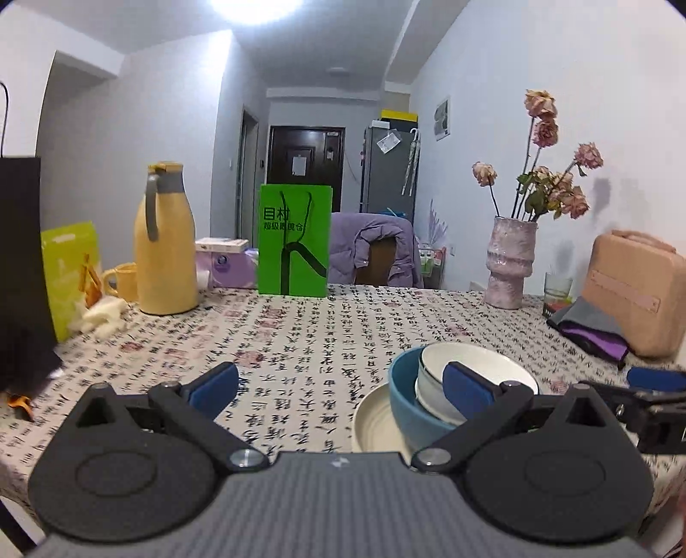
distance from camera to the yellow jug located at x=165, y=257?
around 58.0 cm
How much distance separates the camera from the surface at x=245, y=379?
around 42.0 cm
What's the distance from my viewpoint to the surface at x=416, y=316?
around 70.7 cm
How far do you reckon the yellow jug located at x=165, y=257 is from the surface at x=416, y=316?
around 55.4 cm
